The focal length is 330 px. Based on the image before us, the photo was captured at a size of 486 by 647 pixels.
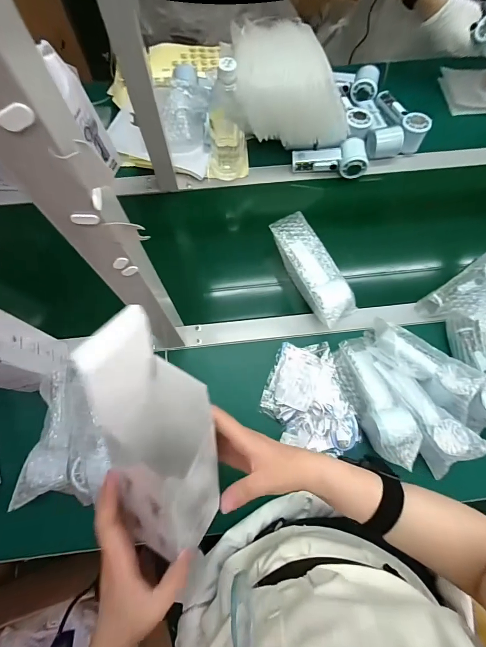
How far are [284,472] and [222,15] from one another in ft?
5.289

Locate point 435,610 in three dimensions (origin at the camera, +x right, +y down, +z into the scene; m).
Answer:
(0.134, 0.201, 0.228)

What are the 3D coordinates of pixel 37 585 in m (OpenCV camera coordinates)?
(-0.605, 0.773, 0.964)

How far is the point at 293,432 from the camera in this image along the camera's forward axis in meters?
0.537

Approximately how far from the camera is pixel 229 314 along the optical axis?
1.093 m

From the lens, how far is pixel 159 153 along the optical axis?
590 mm

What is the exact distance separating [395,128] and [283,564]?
82.0 centimetres

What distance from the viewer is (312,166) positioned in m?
0.690

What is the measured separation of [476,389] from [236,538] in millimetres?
420

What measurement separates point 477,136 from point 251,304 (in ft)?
2.334

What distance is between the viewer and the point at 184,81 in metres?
0.675

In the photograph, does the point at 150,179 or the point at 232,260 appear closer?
the point at 150,179

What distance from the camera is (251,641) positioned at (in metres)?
0.218

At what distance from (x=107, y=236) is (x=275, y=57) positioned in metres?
0.527

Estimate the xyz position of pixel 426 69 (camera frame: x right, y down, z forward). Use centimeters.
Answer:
(44.0, -61.0, 78.5)

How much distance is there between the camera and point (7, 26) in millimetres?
137

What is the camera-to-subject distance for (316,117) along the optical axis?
0.609m

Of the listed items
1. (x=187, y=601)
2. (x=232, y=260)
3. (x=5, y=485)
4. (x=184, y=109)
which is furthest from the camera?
(x=232, y=260)

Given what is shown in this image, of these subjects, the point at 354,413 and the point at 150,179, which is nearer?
the point at 354,413

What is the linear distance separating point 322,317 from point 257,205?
15.52 inches

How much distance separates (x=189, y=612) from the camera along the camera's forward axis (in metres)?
0.381

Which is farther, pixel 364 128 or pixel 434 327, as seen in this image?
pixel 364 128

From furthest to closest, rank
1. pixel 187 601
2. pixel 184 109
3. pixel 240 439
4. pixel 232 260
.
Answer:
pixel 232 260 > pixel 184 109 > pixel 187 601 > pixel 240 439
